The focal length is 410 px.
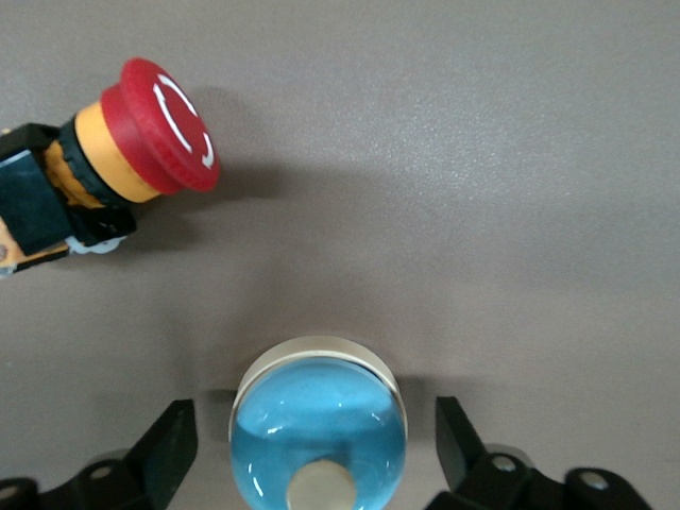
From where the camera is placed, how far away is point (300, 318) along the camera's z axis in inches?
5.87

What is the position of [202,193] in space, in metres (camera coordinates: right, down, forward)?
(-0.047, -0.021, 0.139)

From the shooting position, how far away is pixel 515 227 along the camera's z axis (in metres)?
0.147

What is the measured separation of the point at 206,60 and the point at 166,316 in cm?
8.8

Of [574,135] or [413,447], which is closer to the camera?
[574,135]

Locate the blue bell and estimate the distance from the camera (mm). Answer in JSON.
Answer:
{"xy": [318, 425], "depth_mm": 120}

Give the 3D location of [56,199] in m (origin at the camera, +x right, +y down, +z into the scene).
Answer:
(-0.077, -0.015, 0.109)

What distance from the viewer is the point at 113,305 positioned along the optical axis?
144mm

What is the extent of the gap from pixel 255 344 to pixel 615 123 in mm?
149

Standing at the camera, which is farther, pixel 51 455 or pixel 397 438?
pixel 51 455

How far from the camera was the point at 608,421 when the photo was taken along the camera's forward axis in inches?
6.45

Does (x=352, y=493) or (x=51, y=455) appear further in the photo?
(x=51, y=455)

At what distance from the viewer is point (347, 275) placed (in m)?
0.147

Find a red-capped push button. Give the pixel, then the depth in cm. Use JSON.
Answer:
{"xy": [112, 169], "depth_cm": 10.7}

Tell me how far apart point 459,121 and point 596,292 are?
0.271 ft

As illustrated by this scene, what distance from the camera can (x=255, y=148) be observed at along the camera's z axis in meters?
0.137

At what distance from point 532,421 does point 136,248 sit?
0.163 m

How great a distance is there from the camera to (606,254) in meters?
0.150

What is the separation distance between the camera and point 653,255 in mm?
151
